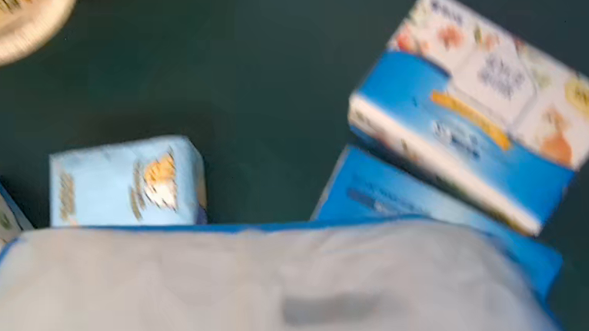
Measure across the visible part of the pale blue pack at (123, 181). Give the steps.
Actual span ~ 10.8 cm
Edges: (50, 183), (204, 180)
Apparent span = sqrt((204 - 50)**2 + (183 - 180)**2) = 154 px
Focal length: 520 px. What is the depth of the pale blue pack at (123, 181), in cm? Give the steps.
Distance from the camera = focal length * actual span / apparent span = 520 * 10.8 / 154 = 36.5 cm
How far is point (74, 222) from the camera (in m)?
0.354
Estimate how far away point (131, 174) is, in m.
0.352
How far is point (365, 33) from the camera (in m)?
0.402
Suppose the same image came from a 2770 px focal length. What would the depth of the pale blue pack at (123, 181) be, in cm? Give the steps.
Distance from the camera = focal length * actual span / apparent span = 2770 * 10.8 / 154 = 194.3 cm
